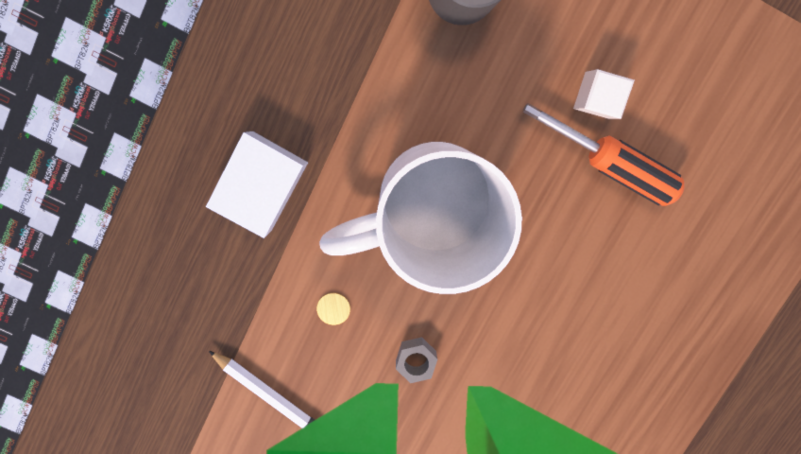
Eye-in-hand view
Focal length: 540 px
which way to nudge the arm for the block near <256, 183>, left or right left
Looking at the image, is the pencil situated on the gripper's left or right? left
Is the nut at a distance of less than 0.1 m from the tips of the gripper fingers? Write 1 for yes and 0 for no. 0
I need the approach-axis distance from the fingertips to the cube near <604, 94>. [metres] approx. 0.192 m
